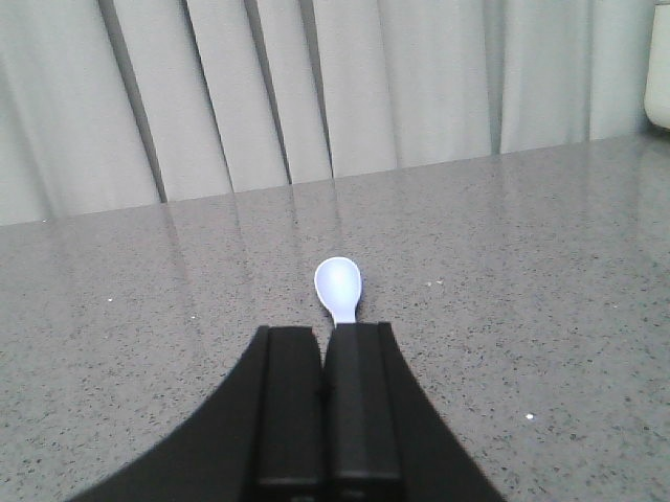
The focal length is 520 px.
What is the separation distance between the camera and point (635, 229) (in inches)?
17.54

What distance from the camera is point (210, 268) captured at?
496mm

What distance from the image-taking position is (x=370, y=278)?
0.428m

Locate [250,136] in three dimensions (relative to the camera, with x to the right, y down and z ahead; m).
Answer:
(-0.098, -0.127, 0.702)

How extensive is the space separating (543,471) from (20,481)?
26.0 cm

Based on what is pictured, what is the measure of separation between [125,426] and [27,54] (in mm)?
572

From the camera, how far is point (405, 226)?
1.725ft

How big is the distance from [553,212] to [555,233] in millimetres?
52

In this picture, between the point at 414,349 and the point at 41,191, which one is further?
the point at 41,191

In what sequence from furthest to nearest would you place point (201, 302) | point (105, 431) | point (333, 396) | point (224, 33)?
point (224, 33)
point (201, 302)
point (105, 431)
point (333, 396)

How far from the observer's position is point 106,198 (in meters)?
0.735

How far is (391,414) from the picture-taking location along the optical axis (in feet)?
0.266

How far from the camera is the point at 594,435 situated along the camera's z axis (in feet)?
0.809

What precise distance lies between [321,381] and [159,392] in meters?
0.267

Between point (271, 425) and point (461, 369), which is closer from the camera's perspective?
point (271, 425)

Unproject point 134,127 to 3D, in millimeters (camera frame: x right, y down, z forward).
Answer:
(-254, -139, 701)

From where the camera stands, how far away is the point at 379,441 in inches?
2.95

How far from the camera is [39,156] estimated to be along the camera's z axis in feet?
2.392

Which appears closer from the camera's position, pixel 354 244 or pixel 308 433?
pixel 308 433

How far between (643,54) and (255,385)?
0.774 meters

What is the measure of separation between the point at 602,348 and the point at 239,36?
54.0 cm

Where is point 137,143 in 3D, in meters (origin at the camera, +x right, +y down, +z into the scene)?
(-0.252, -0.117, 0.709)

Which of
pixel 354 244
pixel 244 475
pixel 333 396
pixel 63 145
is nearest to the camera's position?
pixel 244 475
